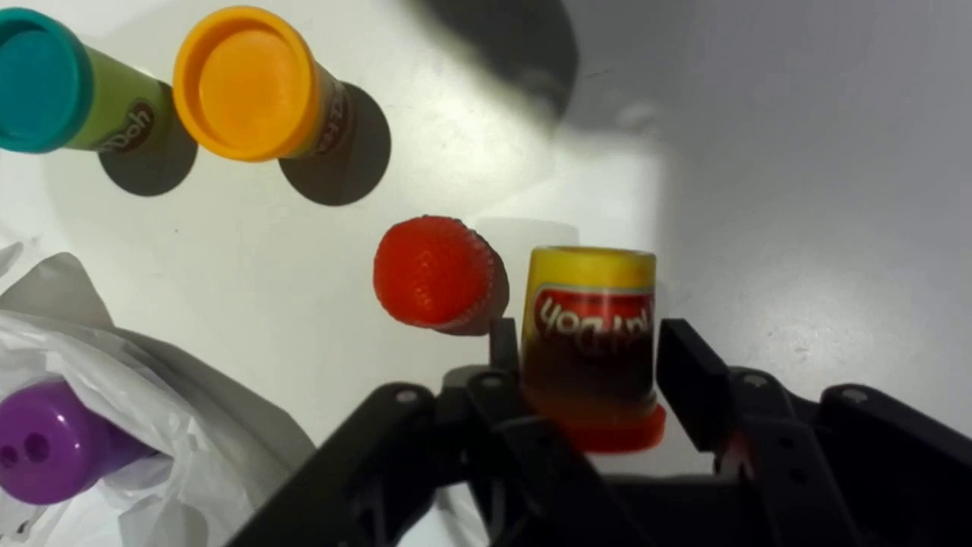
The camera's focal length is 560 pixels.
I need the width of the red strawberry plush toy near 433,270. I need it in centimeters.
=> 4.3
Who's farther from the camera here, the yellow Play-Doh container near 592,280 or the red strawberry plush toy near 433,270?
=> red strawberry plush toy
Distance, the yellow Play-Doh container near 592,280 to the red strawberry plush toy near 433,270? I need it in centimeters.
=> 6.1
